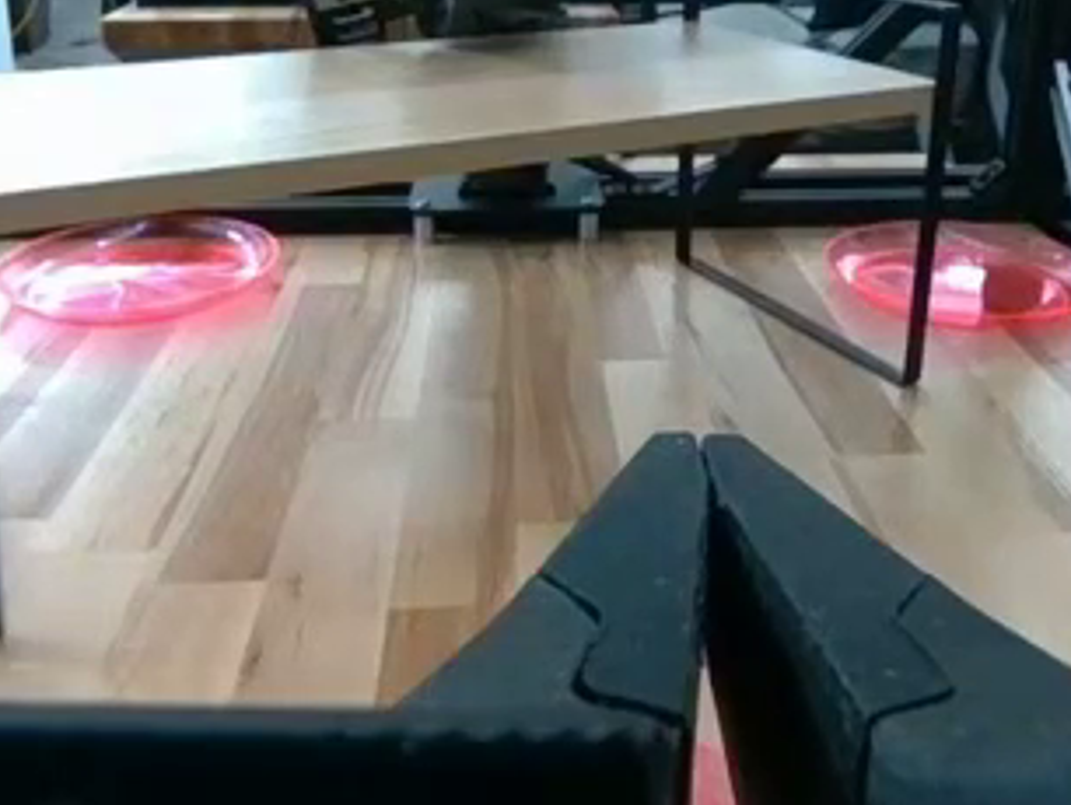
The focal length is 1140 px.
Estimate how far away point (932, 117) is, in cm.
49.5
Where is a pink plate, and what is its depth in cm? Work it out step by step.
Position in the image: (145, 267)
Opposite edges: (2, 288), (276, 252)
Size in the image = √((276 − 2)² + (288 − 252)²) = 276 px
Physical size ≈ 15.4 cm
Distance = focal length × physical size / size in the image = 1140 × 15.4 / 276 = 63.6 cm
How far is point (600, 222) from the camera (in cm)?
75.5
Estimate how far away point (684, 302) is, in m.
0.64
